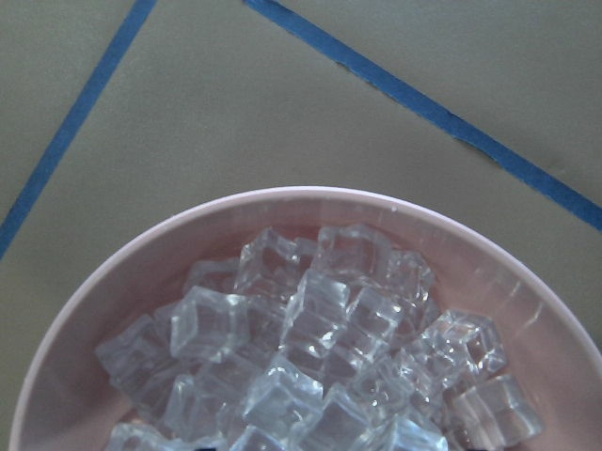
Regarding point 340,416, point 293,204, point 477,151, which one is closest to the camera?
point 293,204

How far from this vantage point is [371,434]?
0.168 metres

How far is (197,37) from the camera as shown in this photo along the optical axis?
23.5 cm

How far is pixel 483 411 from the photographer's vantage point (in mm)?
173

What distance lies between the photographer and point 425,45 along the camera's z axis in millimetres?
224

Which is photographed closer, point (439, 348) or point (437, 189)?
point (439, 348)

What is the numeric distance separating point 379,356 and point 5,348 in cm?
21.9

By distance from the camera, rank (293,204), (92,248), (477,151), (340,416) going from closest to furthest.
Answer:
(293,204)
(340,416)
(477,151)
(92,248)

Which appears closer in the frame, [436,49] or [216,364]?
[216,364]

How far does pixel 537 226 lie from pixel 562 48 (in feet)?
0.297

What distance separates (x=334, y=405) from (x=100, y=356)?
0.093m

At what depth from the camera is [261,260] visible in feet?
0.590

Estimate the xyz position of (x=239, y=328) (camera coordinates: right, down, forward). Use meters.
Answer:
(-0.025, 0.042, 0.174)

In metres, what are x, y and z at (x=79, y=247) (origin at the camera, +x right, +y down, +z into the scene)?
(-0.125, 0.013, 0.245)

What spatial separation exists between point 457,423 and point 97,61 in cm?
25.4

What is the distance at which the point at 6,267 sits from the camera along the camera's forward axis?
0.250 metres

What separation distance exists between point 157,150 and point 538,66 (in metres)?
0.203

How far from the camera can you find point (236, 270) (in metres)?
0.182

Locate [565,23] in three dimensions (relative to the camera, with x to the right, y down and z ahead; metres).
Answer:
(0.132, -0.101, 0.217)

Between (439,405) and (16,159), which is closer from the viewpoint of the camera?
(439,405)

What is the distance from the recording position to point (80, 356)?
16.0 centimetres

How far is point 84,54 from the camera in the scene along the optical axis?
0.241 m

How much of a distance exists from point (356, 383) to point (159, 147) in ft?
0.523
